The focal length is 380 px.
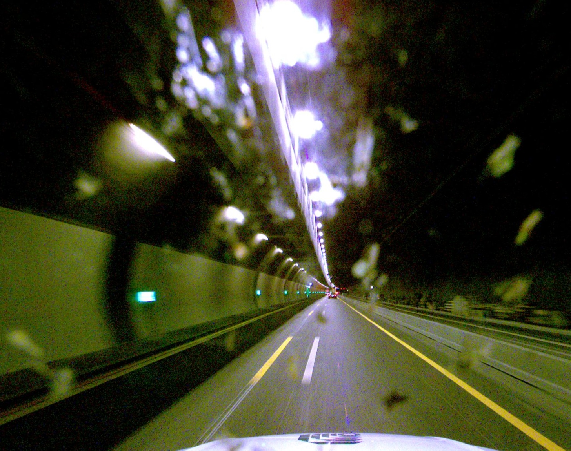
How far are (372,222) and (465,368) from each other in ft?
95.4

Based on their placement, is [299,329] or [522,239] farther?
[522,239]

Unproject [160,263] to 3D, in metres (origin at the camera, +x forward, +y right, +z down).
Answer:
(14.02, -4.36, 1.39)

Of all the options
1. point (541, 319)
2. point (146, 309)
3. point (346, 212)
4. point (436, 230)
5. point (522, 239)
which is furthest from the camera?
point (346, 212)

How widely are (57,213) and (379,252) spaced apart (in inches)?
1829

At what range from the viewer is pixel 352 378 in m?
6.22

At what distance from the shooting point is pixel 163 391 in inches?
229

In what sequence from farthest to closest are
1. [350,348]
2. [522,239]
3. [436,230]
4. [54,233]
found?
1. [436,230]
2. [522,239]
3. [350,348]
4. [54,233]

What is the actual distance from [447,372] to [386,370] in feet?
3.73

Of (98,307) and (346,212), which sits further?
(346,212)

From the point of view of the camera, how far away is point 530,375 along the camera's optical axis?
541cm

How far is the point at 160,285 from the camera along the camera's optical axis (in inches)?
559

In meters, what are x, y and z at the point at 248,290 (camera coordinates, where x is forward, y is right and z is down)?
(28.44, -2.62, 4.82)

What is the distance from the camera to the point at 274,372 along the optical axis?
697 centimetres

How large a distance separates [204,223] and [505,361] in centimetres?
1245

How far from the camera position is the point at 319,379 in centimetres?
633

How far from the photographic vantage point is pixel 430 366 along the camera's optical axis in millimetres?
7042

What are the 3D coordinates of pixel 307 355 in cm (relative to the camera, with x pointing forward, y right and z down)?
(850, 53, 298)

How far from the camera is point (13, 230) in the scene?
310 inches

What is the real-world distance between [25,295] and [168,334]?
18.0ft

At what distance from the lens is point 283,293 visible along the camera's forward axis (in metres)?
48.8

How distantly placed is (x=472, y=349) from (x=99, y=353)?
878cm

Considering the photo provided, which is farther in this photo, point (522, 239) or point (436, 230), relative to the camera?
point (436, 230)
